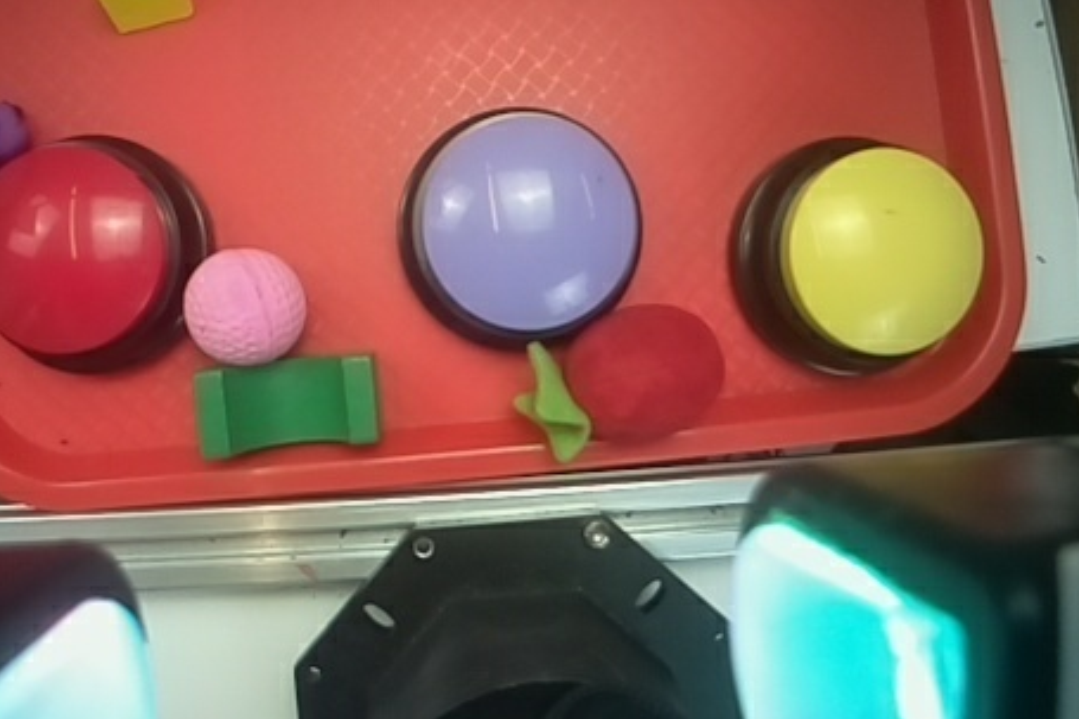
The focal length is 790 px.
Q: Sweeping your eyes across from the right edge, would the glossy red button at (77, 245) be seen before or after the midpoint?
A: after
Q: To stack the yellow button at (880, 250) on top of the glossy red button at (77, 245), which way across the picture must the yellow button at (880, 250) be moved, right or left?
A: left
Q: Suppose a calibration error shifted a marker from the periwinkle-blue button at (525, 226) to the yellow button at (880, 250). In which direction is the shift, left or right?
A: right
